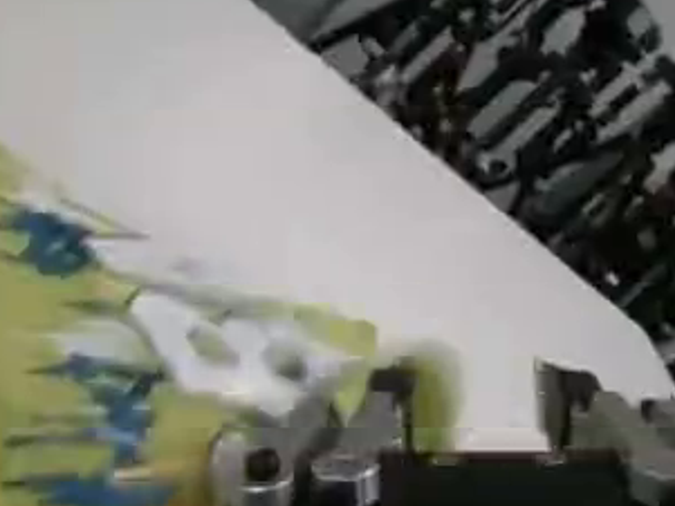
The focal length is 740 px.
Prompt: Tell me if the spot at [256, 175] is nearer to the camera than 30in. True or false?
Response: true

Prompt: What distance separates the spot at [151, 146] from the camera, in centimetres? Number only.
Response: 37.2

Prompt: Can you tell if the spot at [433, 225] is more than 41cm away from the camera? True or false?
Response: true

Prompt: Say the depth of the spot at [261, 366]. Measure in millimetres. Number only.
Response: 318

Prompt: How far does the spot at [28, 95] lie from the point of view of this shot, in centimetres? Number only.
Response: 32.9

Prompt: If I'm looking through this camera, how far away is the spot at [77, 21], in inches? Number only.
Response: 15.6

